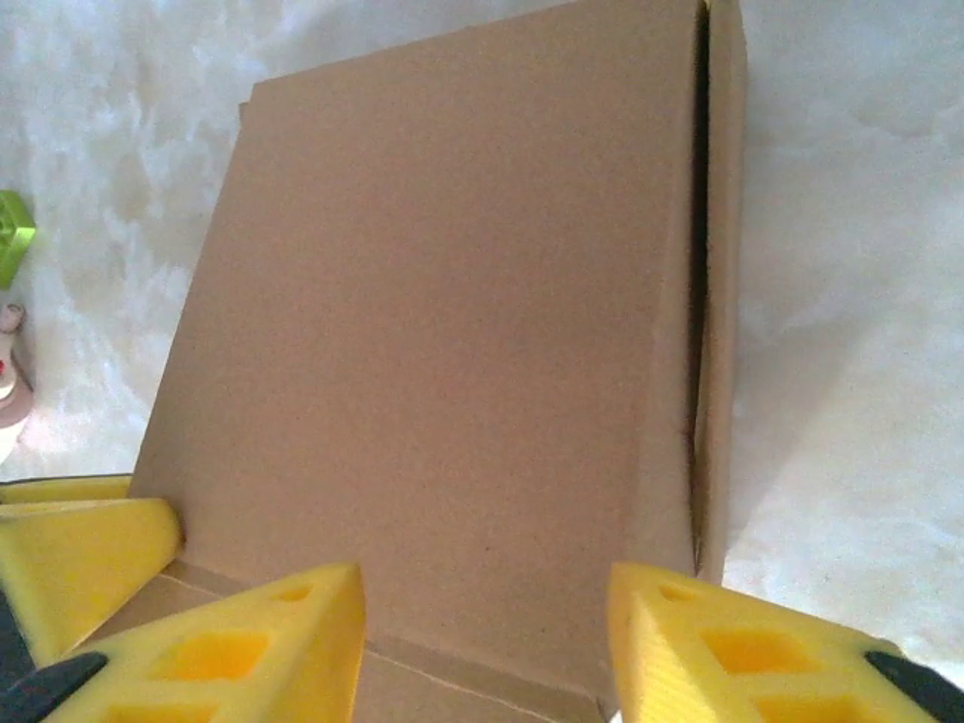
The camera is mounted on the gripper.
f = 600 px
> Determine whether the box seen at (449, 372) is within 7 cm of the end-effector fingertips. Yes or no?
yes
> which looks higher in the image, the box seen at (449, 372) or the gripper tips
the box seen at (449, 372)
